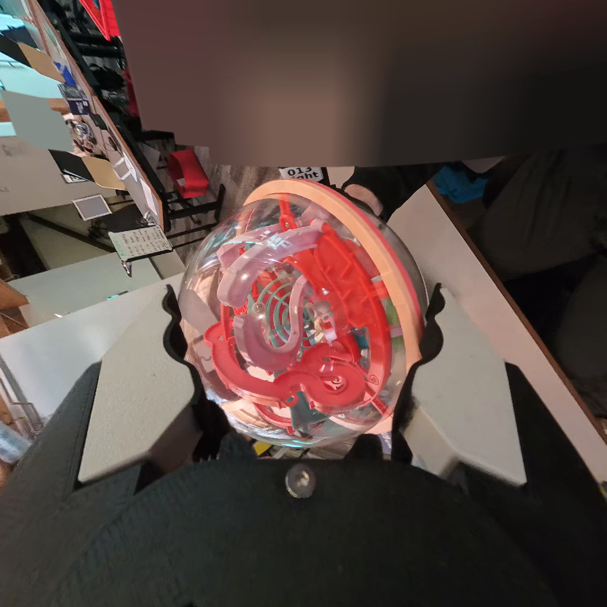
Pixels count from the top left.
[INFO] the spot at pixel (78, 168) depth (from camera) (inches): 84.4
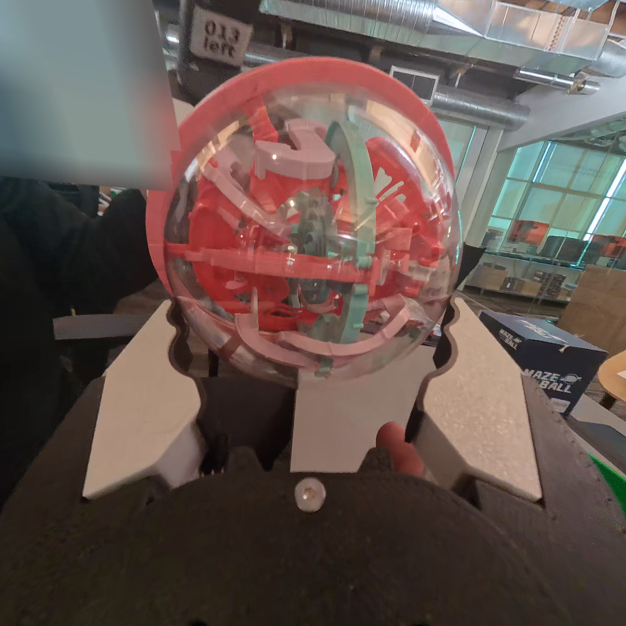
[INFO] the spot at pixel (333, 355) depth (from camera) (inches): 4.4
